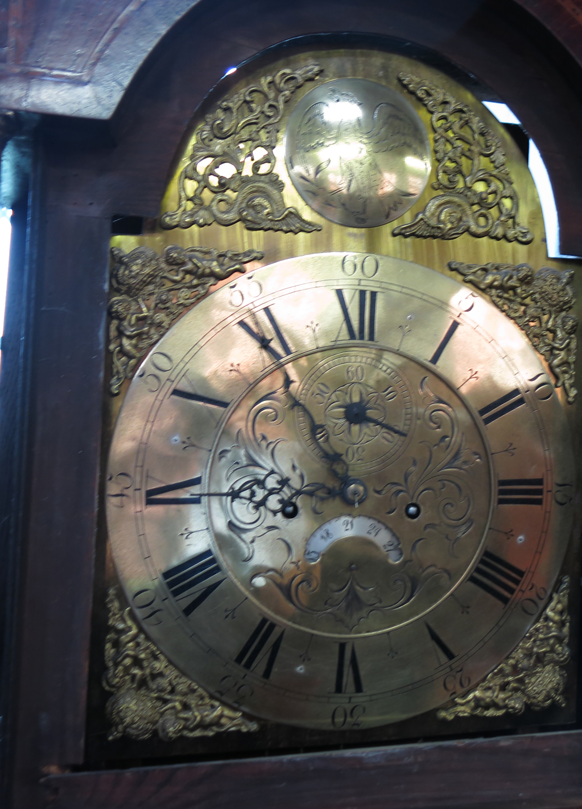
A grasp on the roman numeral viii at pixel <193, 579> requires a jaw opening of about 34 mm.
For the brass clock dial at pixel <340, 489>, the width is 301 mm.
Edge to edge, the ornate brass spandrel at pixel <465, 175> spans 89 mm.
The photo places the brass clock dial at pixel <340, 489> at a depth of 722 mm.
